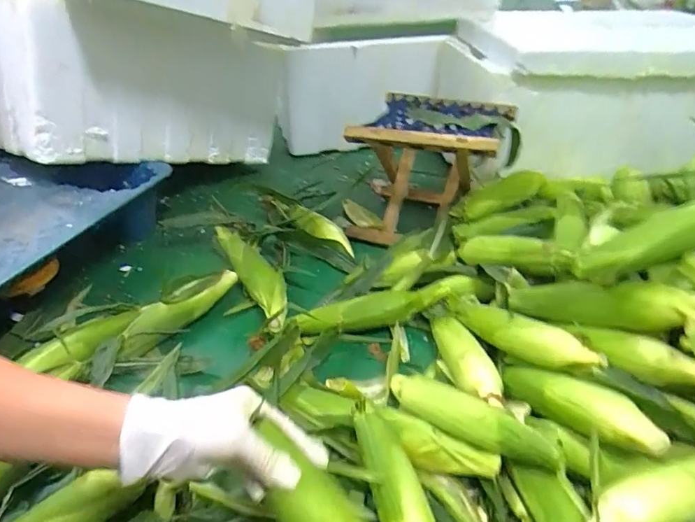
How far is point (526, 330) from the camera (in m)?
0.639
